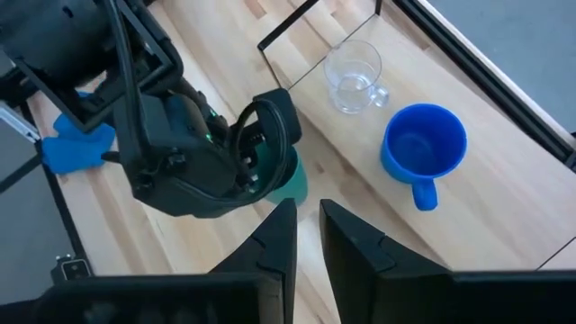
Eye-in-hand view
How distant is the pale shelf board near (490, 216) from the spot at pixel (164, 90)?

0.412 m or so.

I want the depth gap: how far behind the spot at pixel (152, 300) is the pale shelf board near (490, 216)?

0.344 m, approximately.

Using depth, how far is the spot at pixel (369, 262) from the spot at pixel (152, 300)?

That's roughly 0.046 m.

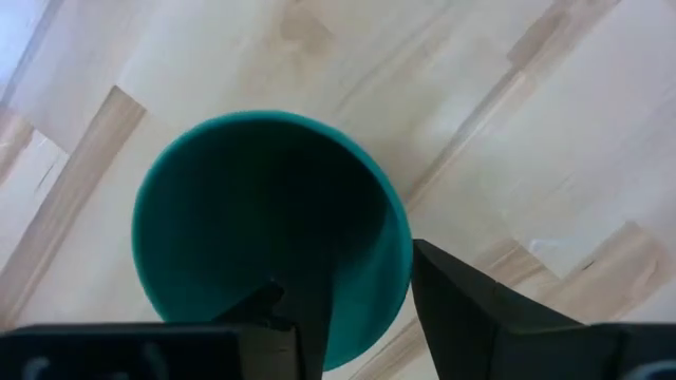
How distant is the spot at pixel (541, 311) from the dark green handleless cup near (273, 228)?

0.127 m or so.

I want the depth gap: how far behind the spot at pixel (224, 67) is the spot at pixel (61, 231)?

0.030 m, approximately.

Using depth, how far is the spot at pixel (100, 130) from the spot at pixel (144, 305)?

That's roughly 0.112 m.

